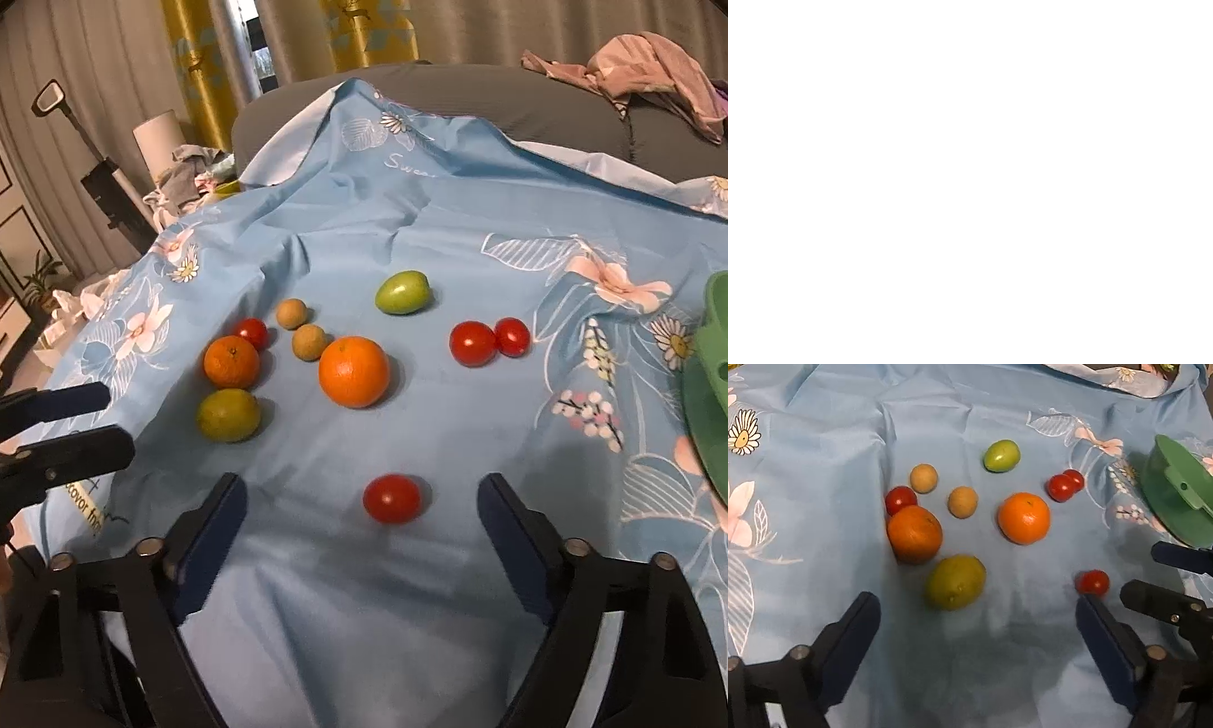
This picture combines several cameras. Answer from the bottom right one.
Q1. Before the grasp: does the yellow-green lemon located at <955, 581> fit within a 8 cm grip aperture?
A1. yep

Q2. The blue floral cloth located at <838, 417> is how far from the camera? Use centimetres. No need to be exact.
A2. It's about 24 cm away.

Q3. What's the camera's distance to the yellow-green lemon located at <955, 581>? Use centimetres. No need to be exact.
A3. 17 cm, roughly.

